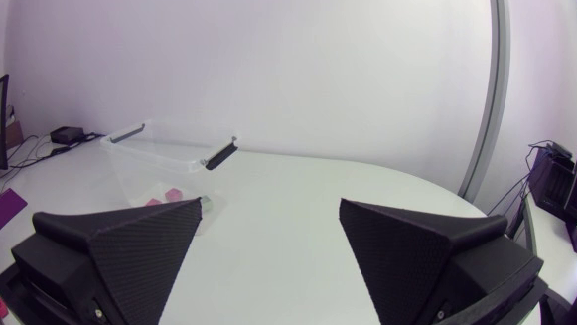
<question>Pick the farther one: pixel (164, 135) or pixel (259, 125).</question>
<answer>Pixel (259, 125).</answer>
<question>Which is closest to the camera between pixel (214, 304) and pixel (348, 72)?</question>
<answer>Pixel (214, 304).</answer>
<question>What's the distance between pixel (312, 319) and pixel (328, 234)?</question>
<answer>Roughly 0.20 meters.</answer>
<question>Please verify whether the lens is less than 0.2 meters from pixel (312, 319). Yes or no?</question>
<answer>No.</answer>
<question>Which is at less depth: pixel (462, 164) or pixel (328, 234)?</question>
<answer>Pixel (328, 234).</answer>
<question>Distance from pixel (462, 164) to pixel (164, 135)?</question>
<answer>Roughly 1.12 meters.</answer>
